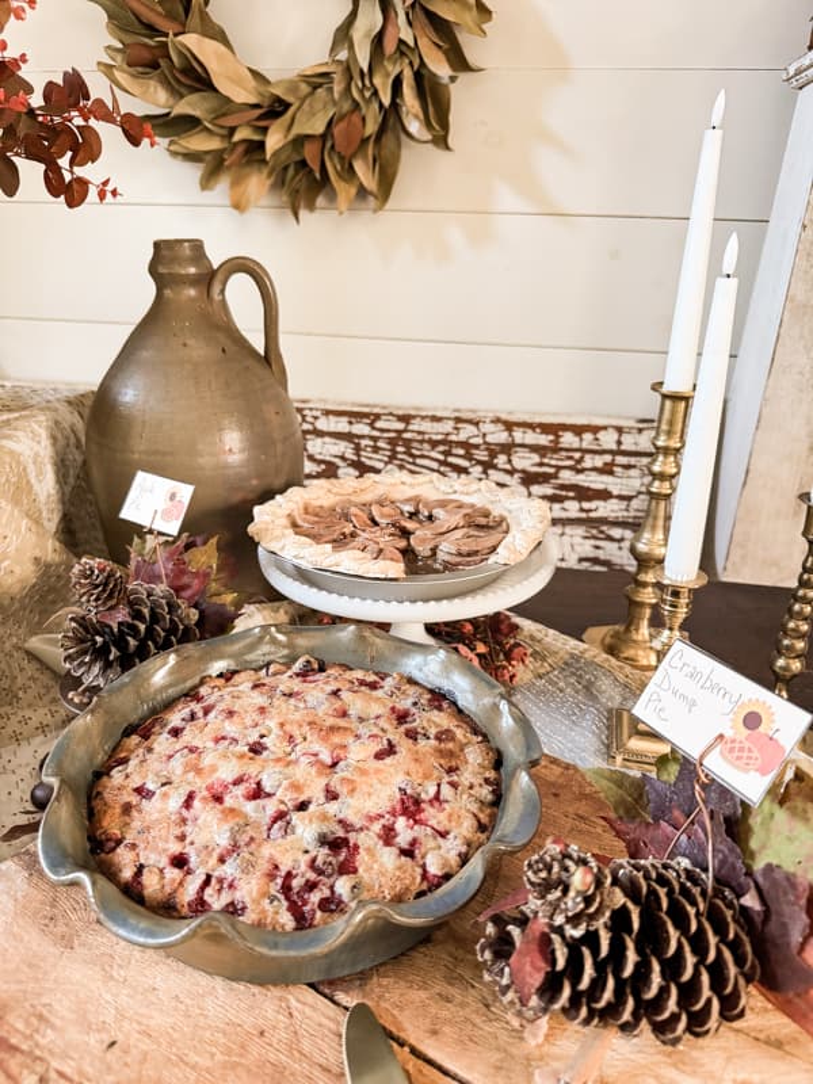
<question>is the white cake stand more distant from the lens than the pie crust at (292, 794)</question>
<answer>yes</answer>
<question>distance camera the chocolate meringue pie at (400, 523)
I need it in centimetres. Digits only.</question>
<answer>92.4</answer>
<question>How far away does the surface at (54, 594) sit from the point where this was shot? I need it in centimetres. Digits only.</question>
<answer>100.0</answer>
<question>please estimate depth for the white taper candle at (702, 431)
I need it in centimetres. Digits only.</question>
<answer>73.3</answer>
